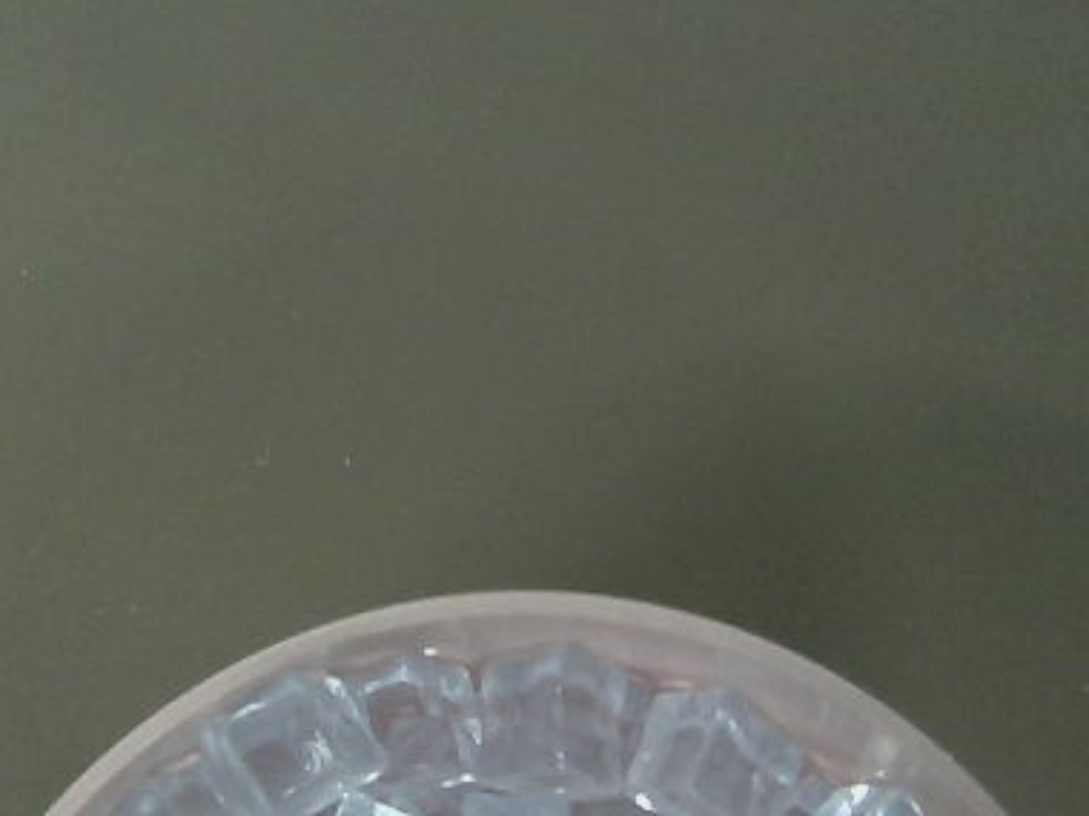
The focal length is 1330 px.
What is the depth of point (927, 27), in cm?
31.7
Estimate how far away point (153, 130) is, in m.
0.31
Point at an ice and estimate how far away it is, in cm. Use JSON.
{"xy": [285, 757], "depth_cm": 22.4}
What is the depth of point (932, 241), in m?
0.31
